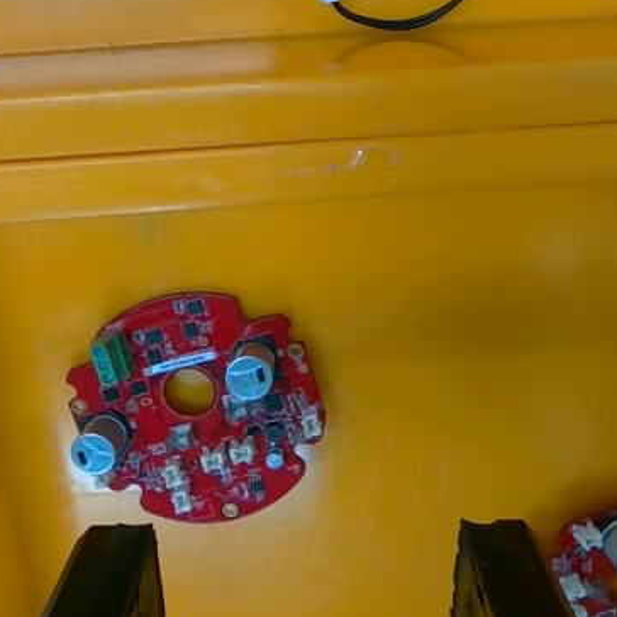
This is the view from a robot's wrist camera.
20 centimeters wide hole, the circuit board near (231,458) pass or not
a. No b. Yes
b. Yes
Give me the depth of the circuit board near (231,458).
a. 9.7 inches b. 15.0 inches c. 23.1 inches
a. 9.7 inches
